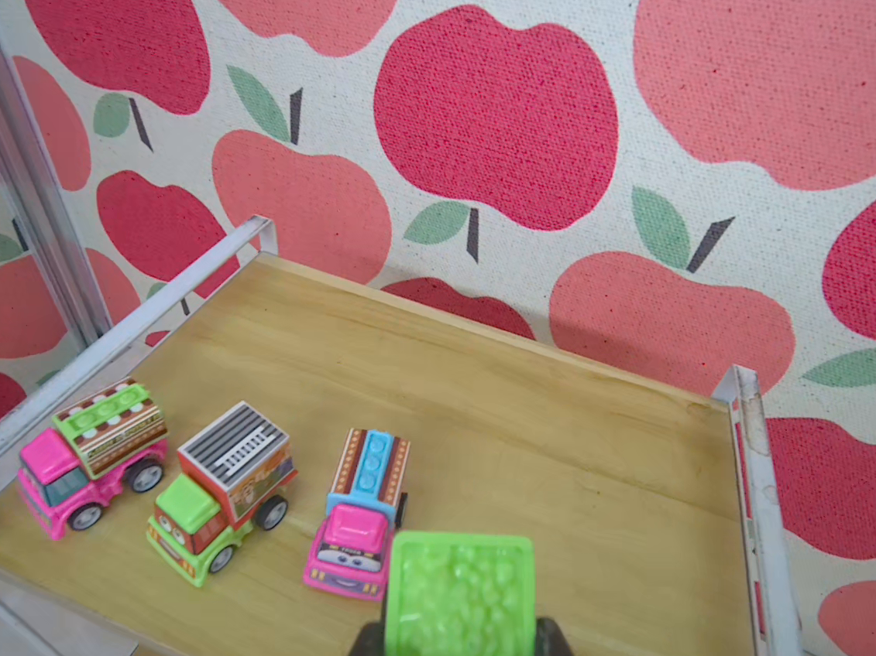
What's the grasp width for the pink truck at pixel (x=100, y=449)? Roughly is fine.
3 centimetres
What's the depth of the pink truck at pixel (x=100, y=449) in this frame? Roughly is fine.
18 centimetres
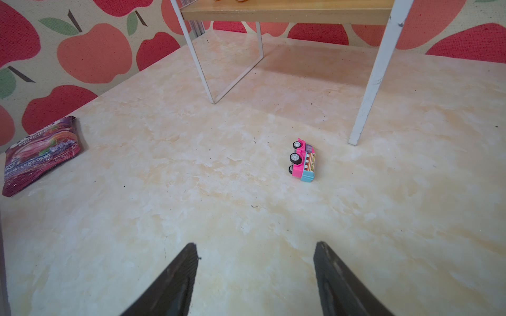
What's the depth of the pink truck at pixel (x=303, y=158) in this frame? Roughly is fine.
24 centimetres
